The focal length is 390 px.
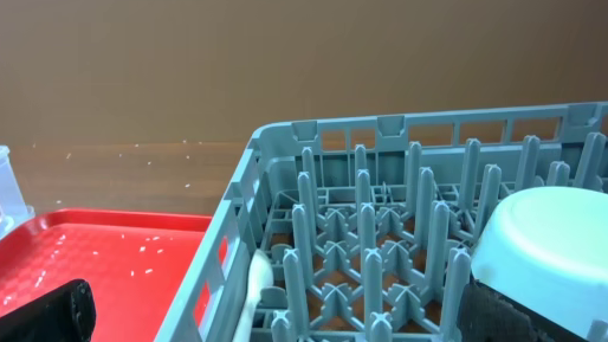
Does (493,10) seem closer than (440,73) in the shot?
Yes

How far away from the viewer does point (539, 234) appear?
9.58 inches

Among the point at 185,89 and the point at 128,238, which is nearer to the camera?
the point at 128,238

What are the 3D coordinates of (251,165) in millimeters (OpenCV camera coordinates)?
(-52, -6, 370)

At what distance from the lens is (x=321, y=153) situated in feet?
1.432

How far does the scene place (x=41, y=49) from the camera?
636 millimetres

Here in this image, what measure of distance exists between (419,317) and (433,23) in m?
0.401

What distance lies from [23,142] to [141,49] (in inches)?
14.37

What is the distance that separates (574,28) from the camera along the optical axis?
1.670 feet

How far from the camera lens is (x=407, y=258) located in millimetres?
339

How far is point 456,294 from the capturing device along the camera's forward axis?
254 millimetres

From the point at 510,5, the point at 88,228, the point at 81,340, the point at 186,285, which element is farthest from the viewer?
the point at 510,5

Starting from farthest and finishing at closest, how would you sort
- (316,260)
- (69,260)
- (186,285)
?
(69,260), (316,260), (186,285)

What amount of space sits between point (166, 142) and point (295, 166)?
344 millimetres

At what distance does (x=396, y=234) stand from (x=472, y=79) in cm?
30.1

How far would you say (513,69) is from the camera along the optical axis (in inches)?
21.37

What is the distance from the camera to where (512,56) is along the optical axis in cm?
53.6

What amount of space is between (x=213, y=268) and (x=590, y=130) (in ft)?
1.301

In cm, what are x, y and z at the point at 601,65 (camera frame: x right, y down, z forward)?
(39.0, -13.9, 52.5)

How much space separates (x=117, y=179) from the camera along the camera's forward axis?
57.4cm

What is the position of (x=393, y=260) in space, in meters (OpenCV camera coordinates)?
(0.077, 0.078, 0.344)

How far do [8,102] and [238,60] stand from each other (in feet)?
1.590

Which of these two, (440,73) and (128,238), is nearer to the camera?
(128,238)
